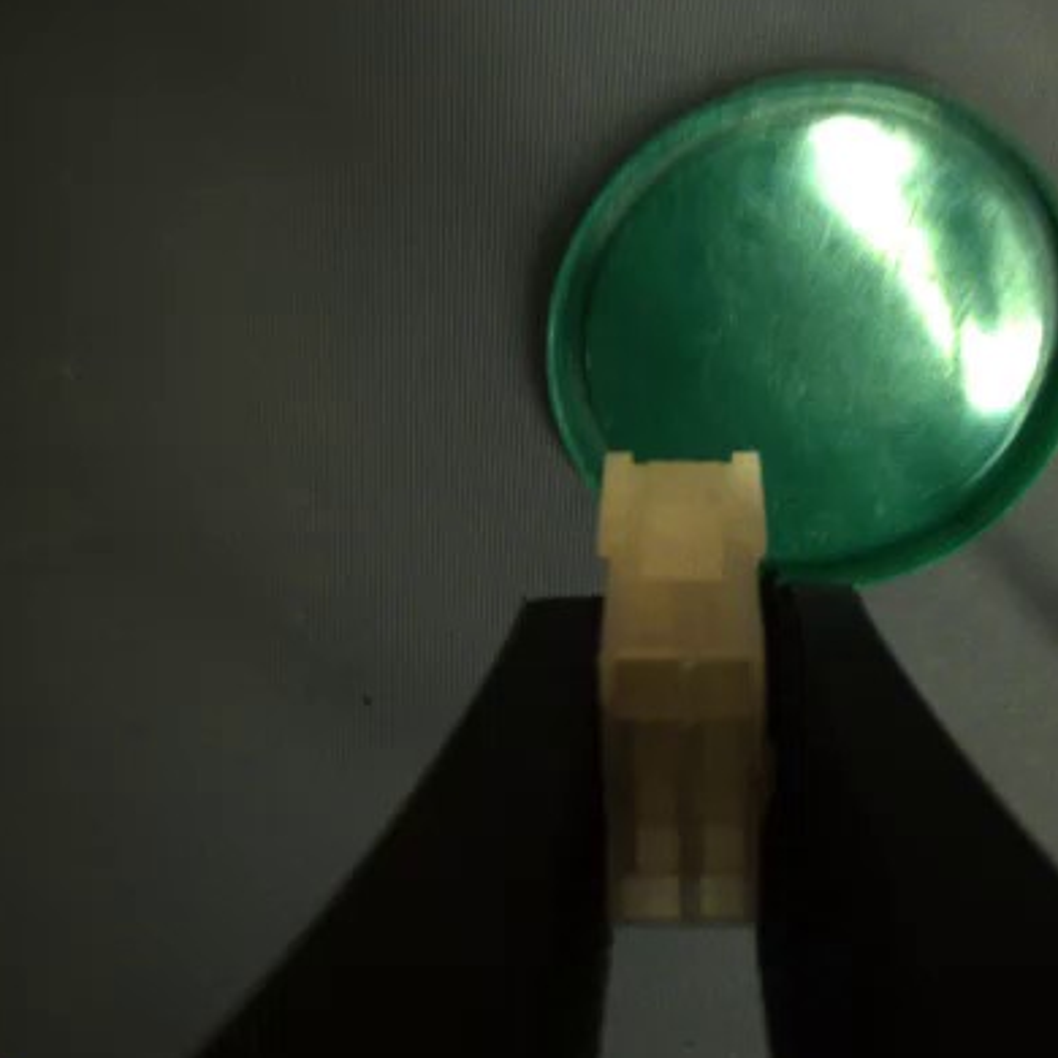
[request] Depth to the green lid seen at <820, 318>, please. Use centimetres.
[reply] That's 30.0 centimetres.
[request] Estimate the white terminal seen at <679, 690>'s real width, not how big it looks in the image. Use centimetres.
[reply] 1.0 centimetres or so.
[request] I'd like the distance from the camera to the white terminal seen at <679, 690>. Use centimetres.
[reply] I'd say 10.0 centimetres.
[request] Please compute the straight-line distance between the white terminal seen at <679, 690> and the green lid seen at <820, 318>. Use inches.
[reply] Best guess: 8.1 inches.
